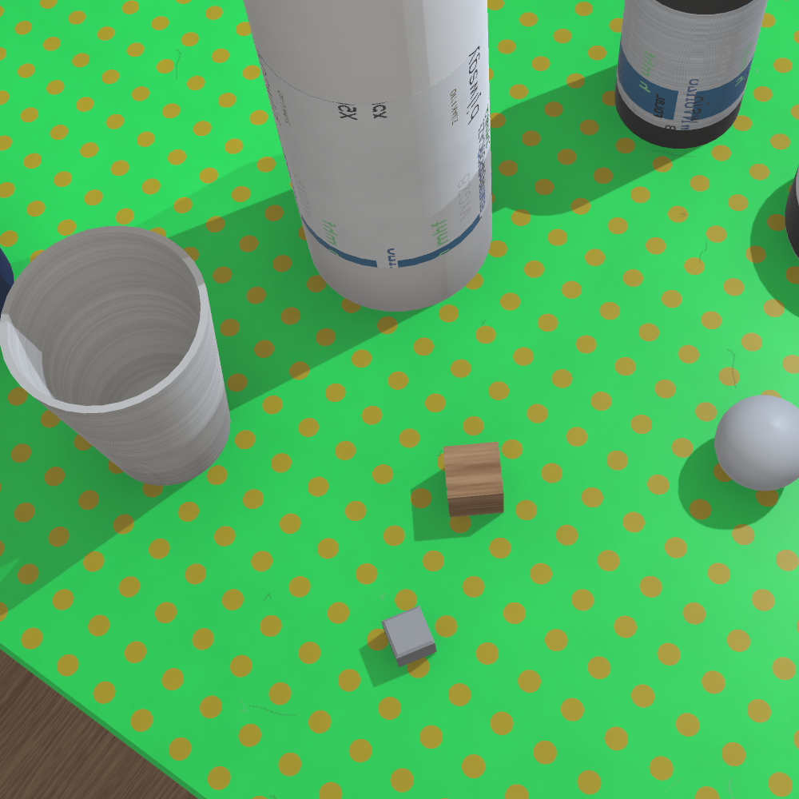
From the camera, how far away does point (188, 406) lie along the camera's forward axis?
51.8cm

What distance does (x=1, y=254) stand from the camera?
2.037 ft

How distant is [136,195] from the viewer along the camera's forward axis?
2.138 ft

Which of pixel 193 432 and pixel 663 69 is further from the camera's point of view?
pixel 663 69

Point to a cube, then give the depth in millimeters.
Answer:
(474, 479), 551 millimeters

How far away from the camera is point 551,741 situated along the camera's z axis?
52.7 cm

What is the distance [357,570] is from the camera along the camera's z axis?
563 mm

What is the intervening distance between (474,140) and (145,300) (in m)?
0.152

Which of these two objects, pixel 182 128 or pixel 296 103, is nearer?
pixel 296 103

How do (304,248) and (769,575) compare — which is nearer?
(769,575)

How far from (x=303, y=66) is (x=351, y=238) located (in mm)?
111

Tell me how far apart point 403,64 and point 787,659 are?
27.9 cm

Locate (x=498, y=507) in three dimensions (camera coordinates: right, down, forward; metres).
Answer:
(0.042, 0.046, 0.563)

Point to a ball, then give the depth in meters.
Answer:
[760, 443], 0.533 meters

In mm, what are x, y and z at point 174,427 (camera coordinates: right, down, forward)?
(-89, 11, 524)

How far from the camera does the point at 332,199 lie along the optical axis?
1.763 feet

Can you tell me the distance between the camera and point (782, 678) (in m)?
0.531

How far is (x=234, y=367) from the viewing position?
0.608 meters

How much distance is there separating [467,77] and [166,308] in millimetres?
162
